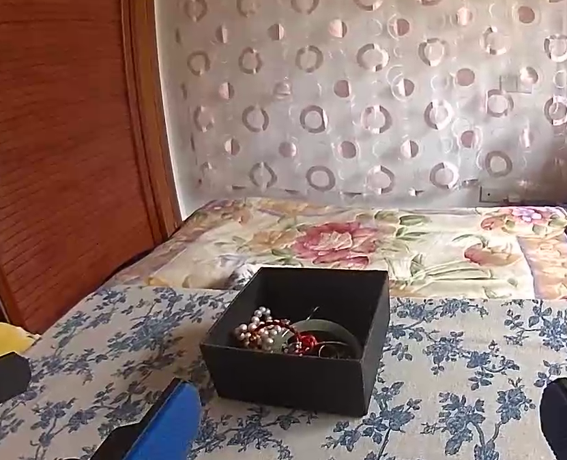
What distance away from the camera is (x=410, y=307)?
0.409 meters

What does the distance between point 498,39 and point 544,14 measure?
289mm

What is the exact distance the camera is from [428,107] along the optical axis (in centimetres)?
197.3

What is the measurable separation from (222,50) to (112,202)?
126.4 centimetres

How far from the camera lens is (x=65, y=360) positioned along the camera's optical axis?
41.5 centimetres

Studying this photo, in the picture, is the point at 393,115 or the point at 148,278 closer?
the point at 148,278

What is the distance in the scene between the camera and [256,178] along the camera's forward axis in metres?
2.398

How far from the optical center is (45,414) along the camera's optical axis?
336 mm

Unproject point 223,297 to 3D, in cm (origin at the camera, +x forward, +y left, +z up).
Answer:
(49.3, 7.3, -7.8)

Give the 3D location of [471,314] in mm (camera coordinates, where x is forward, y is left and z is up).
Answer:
(379, -184, -83)

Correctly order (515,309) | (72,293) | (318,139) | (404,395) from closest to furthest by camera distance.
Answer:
(404,395) < (515,309) < (72,293) < (318,139)

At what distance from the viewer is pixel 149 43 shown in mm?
2165

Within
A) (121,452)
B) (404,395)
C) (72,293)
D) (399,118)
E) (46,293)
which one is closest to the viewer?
(121,452)

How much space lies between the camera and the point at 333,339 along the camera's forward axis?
0.350 metres

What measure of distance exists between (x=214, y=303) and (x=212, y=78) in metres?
2.034

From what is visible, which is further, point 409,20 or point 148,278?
point 409,20

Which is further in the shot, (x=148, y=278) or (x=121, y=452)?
(x=148, y=278)

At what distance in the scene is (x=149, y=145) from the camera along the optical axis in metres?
1.478

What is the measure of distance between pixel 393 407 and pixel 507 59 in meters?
2.014

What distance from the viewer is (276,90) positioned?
217.8cm

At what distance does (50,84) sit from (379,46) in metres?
1.541

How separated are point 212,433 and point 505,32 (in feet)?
6.934

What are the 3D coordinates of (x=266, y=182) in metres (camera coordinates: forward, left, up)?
(2.391, 0.101, 0.267)
